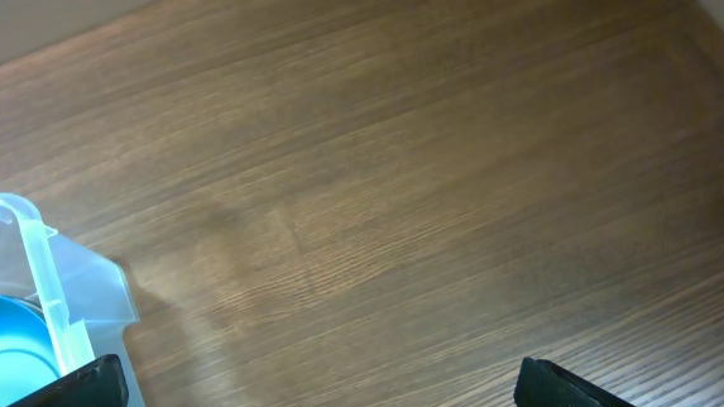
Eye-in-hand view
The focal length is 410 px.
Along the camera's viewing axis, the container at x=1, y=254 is 12.3 inches out.
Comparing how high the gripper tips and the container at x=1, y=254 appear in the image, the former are lower.
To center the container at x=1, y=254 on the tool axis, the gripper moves 10.0 inches to the left and 3.1 inches down.
